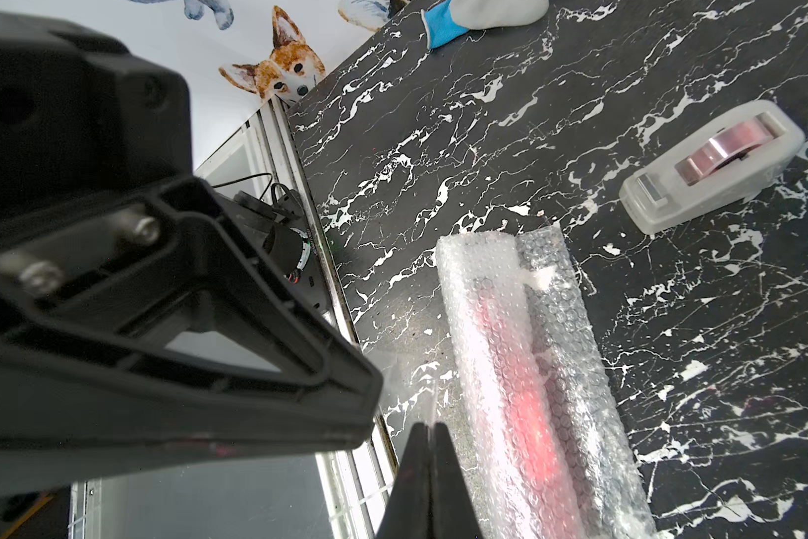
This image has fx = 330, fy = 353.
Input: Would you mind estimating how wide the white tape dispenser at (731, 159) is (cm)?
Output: Somewhere near 6.4 centimeters.
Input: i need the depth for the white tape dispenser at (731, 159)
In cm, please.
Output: About 26.4 centimeters from the camera.
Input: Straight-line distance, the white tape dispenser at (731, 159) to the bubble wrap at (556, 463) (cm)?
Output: ~26.5 centimeters
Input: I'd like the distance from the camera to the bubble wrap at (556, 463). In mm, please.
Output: Somewhere near 266 millimeters.
